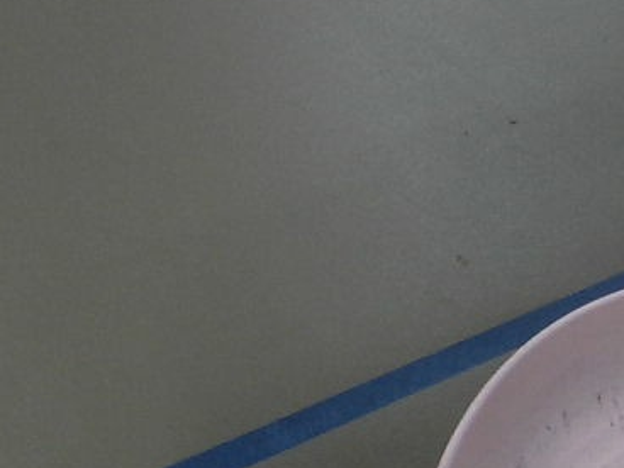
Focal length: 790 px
Q: Does the point at (407, 236) sit beyond the 200 mm mark from the camera? Format: JSON
A: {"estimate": true}
Q: Can you tell how far the point at (579, 168) is from the camera? Answer in millimeters. Format: JSON
A: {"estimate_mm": 280}
Q: Which is more close to camera, the point at (384, 65) or the point at (138, 341)? Format: JSON
A: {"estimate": "point at (138, 341)"}
Q: what is distance of the point at (119, 80) to the camera
Answer in millimeters. Format: JSON
A: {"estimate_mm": 273}
Q: From this vantage point, how far off is the point at (446, 68)? Answer in millimeters. Format: JSON
A: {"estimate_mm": 298}
Q: Distance between the point at (446, 68) and the point at (138, 341) please
Answer in millimeters. Format: JSON
A: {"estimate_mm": 154}
Q: how about the point at (490, 350), is it farther than 300 mm from the camera
Format: JSON
A: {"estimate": false}
